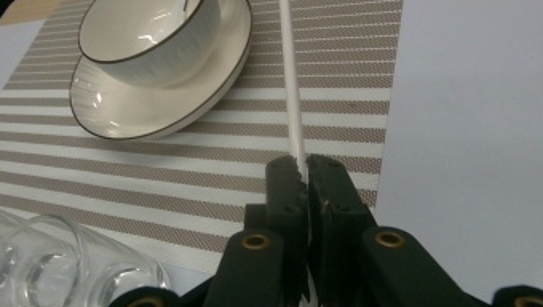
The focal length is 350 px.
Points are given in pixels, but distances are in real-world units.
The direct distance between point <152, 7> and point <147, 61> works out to 9 centimetres.
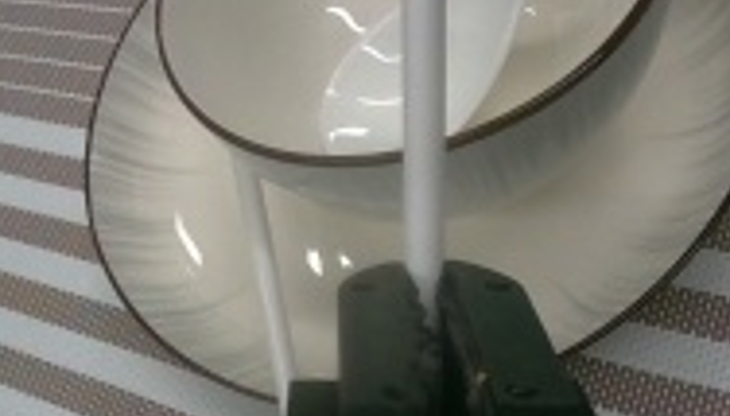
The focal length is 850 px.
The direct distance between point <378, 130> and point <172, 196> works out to 7 centimetres.
